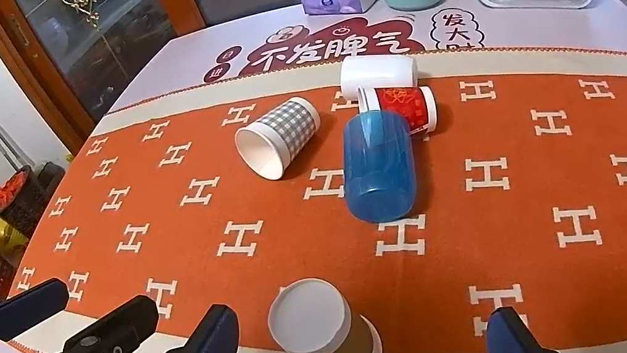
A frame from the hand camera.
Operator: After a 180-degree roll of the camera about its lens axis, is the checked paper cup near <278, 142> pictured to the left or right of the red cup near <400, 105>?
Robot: Right
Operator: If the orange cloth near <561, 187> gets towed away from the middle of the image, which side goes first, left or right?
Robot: Right
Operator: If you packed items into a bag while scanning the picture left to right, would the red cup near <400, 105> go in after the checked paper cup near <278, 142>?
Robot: Yes
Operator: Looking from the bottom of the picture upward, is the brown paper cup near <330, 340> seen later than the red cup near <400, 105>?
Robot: No
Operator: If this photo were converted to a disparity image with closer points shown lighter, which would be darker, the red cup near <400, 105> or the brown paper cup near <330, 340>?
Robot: The red cup
